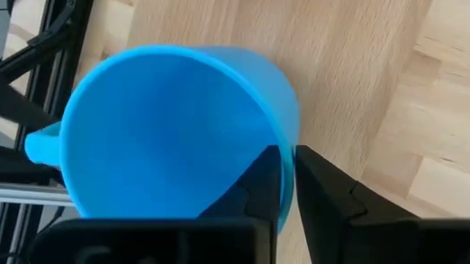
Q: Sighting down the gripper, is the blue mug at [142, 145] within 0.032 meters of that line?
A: Nope.
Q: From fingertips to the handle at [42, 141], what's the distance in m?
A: 0.109 meters.
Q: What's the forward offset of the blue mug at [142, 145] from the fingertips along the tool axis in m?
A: 0.027 meters.
